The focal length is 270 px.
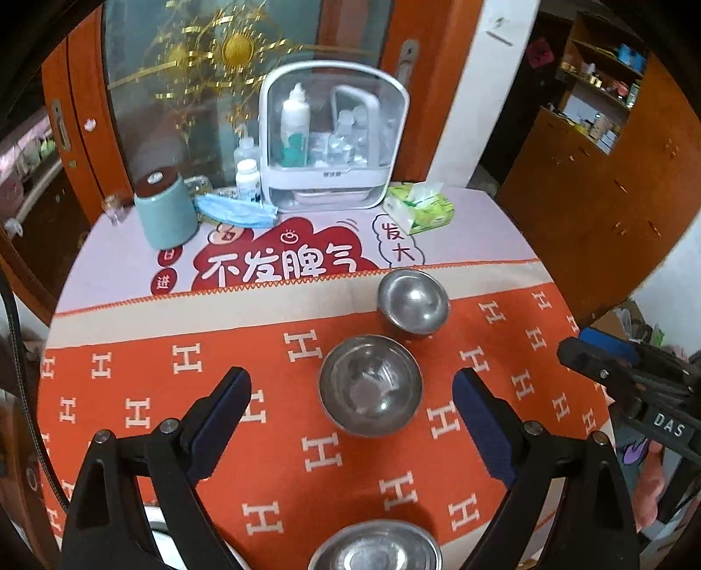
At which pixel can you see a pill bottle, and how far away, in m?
[248, 178], 0.456 m

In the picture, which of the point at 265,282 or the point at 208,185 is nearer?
the point at 265,282

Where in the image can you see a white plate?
(157, 517)

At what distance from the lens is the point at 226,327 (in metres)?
0.367

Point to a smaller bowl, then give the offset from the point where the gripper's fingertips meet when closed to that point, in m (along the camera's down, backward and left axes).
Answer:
(412,302), offset (-0.027, -0.268, -0.097)

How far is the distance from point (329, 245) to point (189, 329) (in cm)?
28.4

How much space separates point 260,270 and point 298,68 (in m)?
0.355

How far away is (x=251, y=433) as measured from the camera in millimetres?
292

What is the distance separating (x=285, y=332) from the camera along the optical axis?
37.9 centimetres

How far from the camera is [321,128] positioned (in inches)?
16.78

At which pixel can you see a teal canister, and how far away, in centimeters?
(164, 211), 36.5 centimeters

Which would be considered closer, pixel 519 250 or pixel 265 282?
pixel 265 282

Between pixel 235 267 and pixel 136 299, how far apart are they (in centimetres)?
19.8

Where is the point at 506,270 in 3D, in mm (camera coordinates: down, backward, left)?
(-59, -528, -352)

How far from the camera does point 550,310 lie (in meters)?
0.484

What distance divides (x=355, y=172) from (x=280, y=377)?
0.371 m

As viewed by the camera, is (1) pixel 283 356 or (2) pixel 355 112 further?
(2) pixel 355 112

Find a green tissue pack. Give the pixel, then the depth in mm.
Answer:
[418, 208], 504 mm

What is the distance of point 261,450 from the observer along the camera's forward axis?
0.282 meters

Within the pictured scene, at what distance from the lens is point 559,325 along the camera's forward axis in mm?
464

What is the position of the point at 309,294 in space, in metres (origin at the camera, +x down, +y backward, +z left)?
(-0.005, -0.421, 0.062)

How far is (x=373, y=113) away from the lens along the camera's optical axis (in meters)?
0.372

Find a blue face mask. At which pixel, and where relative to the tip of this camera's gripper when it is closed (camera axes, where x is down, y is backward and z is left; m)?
[234, 211], offset (-0.198, -0.330, 0.217)
